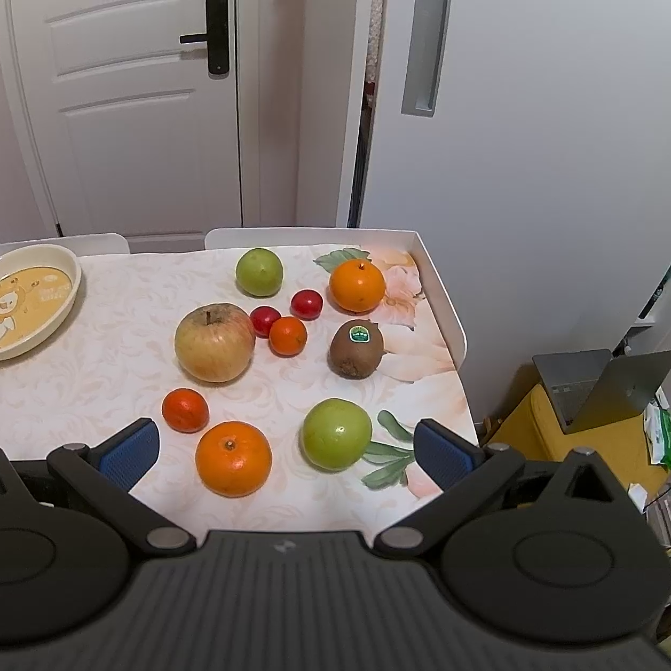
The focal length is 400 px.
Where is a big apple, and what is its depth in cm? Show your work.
Location: (214, 342)
Opposite edges: (176, 355), (254, 332)
Size in the image = sqrt((254 - 176)^2 + (355 - 332)^2) = 81 px
True size: about 7.1 cm
Depth = focal length * true size / size in the image = 400 * 7.1 / 81 = 35.1 cm
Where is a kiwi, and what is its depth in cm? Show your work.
Location: (356, 349)
Opposite edges: (334, 337), (380, 360)
Size in the image = sqrt((380 - 334)^2 + (360 - 337)^2) = 51 px
True size: about 4.8 cm
Depth = focal length * true size / size in the image = 400 * 4.8 / 51 = 37.6 cm
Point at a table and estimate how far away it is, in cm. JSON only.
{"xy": [108, 384], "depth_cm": 36.0}
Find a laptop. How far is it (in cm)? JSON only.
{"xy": [605, 386], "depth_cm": 56.6}
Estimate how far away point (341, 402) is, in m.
0.301
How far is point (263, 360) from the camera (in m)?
0.387
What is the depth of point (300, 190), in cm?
113.2
